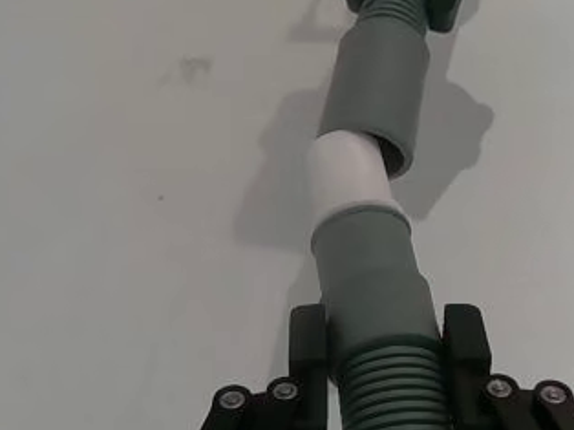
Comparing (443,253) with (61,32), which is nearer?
(443,253)

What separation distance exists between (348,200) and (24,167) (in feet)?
0.794

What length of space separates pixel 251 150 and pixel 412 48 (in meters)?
0.145

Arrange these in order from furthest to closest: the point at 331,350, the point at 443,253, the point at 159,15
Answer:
1. the point at 159,15
2. the point at 443,253
3. the point at 331,350

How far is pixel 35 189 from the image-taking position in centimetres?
36.3

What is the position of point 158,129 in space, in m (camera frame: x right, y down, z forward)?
(-0.062, -0.042, 0.362)

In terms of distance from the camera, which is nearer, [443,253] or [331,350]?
[331,350]

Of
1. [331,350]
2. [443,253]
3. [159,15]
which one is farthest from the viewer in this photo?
[159,15]

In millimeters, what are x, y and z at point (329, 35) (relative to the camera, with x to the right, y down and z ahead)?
(22, -89, 361)

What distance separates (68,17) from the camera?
0.418 m

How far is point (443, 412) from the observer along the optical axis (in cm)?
15.1

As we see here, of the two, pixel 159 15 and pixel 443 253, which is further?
pixel 159 15

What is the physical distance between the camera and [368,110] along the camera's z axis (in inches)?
7.56

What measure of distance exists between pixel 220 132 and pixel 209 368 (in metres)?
0.117

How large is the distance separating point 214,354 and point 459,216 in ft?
0.376

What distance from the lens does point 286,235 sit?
316mm

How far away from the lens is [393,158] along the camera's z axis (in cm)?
20.0

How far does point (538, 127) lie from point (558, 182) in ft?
0.094

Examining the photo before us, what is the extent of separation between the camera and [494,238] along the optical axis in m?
0.279

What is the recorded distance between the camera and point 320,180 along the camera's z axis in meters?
0.184

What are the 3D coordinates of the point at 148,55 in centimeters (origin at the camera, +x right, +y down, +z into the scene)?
(-7.1, -8.3, 38.8)

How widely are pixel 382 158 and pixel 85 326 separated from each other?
177 mm

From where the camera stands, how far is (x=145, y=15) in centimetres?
40.3
